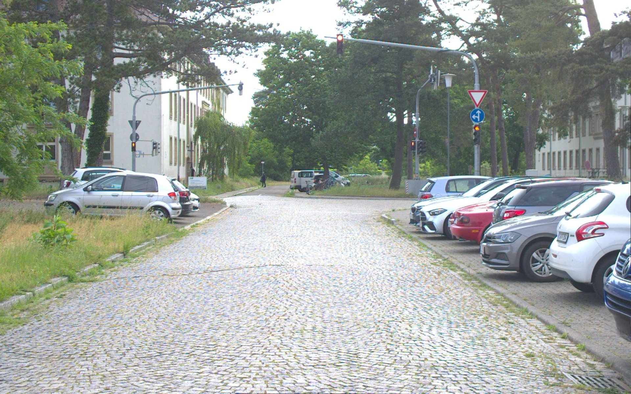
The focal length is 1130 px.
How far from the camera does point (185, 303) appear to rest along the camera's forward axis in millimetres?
12966

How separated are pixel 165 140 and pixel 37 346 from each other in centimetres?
6164

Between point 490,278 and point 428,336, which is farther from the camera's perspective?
point 490,278

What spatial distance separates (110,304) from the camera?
12.9m

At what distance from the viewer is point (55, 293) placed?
47.6 feet

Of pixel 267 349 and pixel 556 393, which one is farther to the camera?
pixel 267 349

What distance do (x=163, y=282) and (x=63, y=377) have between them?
6.85 m

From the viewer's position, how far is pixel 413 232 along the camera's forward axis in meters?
28.8

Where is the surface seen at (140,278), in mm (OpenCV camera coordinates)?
(-2446, 1207, 15951)

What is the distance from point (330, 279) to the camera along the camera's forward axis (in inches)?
622

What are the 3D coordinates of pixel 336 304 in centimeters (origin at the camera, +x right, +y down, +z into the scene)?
(27, 128, 1298)

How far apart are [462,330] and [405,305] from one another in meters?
1.92

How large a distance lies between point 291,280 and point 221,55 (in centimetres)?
3650

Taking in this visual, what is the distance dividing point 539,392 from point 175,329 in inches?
151

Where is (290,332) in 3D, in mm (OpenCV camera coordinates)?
(-223, 1312, 10686)

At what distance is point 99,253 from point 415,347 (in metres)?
9.85

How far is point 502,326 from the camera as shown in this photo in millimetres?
11631

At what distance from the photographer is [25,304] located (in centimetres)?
1327

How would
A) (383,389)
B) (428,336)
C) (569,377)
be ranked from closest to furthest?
1. (383,389)
2. (569,377)
3. (428,336)

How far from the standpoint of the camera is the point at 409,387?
329 inches

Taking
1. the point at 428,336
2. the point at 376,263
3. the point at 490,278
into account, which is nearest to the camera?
the point at 428,336

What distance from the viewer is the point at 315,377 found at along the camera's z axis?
8398 millimetres
